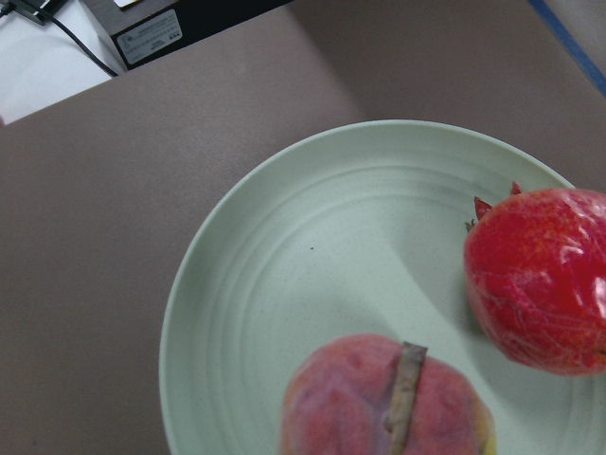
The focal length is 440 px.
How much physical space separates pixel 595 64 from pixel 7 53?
0.465m

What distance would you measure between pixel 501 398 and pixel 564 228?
0.095 metres

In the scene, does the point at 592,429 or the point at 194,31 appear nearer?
the point at 592,429

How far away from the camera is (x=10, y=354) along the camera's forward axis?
216mm

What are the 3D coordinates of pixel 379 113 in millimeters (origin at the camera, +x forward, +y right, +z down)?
(265, 46, -68)

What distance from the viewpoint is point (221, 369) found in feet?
0.666

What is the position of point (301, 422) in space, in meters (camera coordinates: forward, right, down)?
(0.149, -0.001, 0.067)

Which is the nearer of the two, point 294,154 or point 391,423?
point 391,423

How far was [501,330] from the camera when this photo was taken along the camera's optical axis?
6.91 inches

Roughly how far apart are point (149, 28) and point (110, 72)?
0.226 feet

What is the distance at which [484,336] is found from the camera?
217mm

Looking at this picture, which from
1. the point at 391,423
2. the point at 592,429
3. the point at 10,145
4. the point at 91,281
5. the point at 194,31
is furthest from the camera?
the point at 194,31

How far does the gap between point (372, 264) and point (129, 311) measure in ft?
0.419

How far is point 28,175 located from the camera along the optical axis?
0.247 meters

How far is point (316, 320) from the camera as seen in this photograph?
0.716ft

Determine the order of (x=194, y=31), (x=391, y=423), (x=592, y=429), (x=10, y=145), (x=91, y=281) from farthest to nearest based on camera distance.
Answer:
1. (x=194, y=31)
2. (x=10, y=145)
3. (x=91, y=281)
4. (x=592, y=429)
5. (x=391, y=423)

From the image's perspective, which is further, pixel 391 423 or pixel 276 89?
pixel 276 89

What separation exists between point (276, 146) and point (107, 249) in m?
0.110

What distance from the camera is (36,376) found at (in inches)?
8.39

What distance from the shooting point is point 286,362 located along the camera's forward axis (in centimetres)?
21.1

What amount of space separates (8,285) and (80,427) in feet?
0.272

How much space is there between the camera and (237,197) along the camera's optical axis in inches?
8.32

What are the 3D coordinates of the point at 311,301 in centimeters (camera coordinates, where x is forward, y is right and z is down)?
(22.1, 0.4, 3.8)
